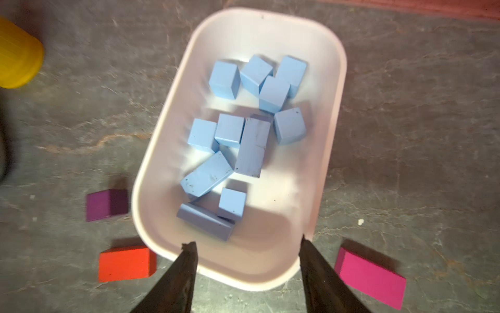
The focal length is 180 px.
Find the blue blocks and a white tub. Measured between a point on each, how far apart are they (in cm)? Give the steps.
Blue blocks: pixel (230, 130), depth: about 20.1 cm
White tub: pixel (319, 162), depth: about 15.9 cm
Gap in the image plane: about 9.1 cm
Depth gap = 20.1 - 15.9 = 4.2 cm
Straight-line distance = sqrt(gap in the image plane^2 + depth gap^2) = sqrt(9.1^2 + 4.2^2) = 10.0 cm
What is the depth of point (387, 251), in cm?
19.3
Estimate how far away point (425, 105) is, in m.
0.220
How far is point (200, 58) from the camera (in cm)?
20.1
